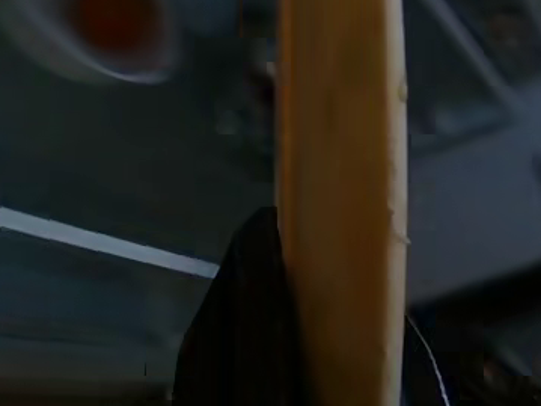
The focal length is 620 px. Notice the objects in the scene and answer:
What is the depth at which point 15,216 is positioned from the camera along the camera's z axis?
12.73 inches

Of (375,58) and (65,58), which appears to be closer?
(375,58)

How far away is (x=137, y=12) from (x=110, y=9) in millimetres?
21

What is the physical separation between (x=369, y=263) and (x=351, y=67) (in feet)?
0.066

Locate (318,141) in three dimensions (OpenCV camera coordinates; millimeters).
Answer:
(6, -7, 70)

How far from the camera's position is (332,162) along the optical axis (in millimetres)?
66

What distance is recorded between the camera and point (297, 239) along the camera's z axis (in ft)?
0.254

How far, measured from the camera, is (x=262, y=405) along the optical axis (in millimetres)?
70

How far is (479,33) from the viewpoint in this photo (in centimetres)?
48.8

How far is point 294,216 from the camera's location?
8.0 centimetres

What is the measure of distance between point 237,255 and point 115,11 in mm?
388

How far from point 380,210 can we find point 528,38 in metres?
0.506

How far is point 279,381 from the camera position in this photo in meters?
0.071

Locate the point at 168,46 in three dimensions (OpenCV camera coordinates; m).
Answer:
(-0.077, -0.119, 0.453)

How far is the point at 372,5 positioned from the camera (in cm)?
6.0

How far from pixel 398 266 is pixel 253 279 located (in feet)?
0.089

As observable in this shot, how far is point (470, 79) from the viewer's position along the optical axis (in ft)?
1.637

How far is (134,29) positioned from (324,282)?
40.9 centimetres

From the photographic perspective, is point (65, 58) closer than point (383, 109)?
No

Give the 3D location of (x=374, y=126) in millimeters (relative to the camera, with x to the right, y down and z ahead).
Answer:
(10, -7, 59)
